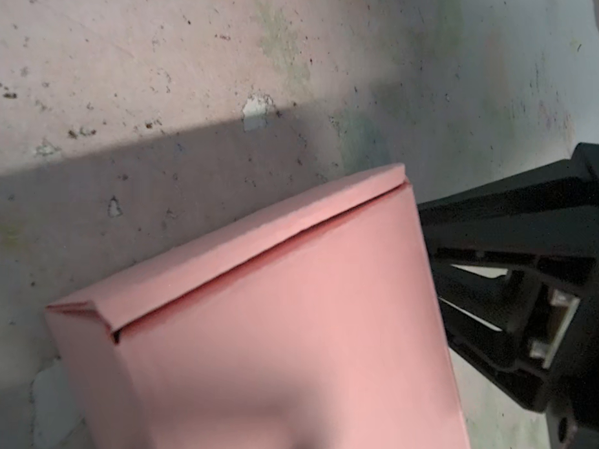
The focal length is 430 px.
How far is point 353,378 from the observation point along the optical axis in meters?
0.114

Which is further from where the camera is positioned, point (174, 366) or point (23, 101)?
point (23, 101)

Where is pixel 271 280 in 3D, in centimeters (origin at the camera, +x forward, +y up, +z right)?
(9.7, -1.2, -0.7)

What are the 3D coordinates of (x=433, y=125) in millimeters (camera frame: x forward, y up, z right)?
(247, 50, 72)

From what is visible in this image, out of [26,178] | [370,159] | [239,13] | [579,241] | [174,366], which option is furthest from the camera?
[370,159]

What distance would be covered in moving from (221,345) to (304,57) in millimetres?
123

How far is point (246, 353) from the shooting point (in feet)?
0.299

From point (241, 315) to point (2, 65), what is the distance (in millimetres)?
81

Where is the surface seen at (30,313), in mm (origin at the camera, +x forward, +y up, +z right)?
(100, -20, -66)

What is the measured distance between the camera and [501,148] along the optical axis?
0.310m

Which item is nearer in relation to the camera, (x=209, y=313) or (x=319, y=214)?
(x=209, y=313)

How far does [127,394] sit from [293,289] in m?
0.041

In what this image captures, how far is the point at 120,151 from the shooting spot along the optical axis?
0.389ft

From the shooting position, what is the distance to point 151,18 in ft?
0.422

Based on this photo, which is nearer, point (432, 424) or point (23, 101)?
point (23, 101)

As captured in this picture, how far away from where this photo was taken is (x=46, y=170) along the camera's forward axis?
0.104 metres

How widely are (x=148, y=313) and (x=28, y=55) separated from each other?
7.2 cm

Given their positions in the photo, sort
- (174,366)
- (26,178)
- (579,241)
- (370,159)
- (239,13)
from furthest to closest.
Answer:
(370,159)
(239,13)
(579,241)
(26,178)
(174,366)

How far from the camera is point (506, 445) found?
0.283 metres

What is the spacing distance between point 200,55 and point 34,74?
52mm

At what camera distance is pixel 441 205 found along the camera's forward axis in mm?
165

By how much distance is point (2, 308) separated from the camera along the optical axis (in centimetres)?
9.5

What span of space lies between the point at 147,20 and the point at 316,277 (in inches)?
3.44
